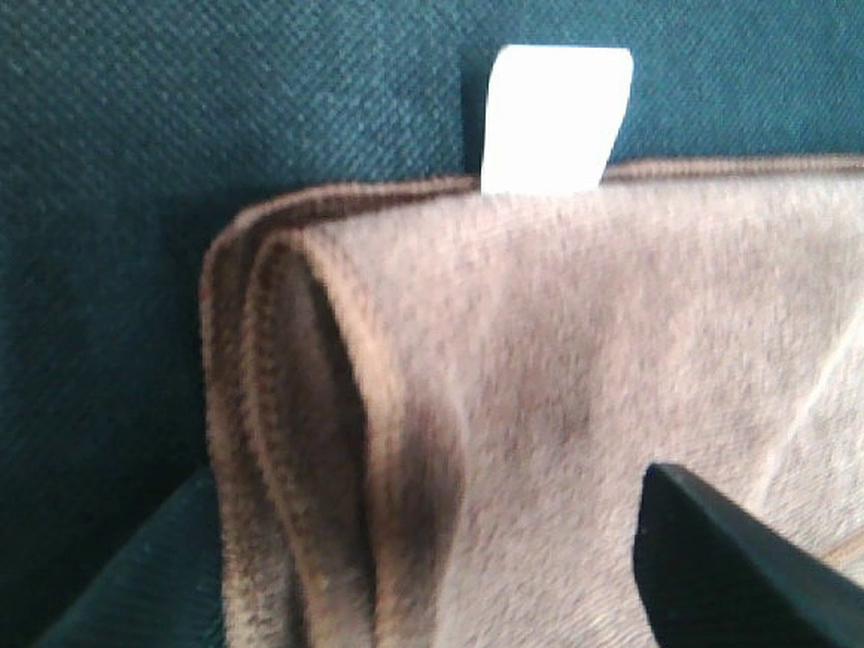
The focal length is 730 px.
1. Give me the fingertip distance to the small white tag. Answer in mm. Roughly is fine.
76 mm
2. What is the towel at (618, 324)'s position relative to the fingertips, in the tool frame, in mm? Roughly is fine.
Right by 41 mm; up by 17 mm; forward by 43 mm
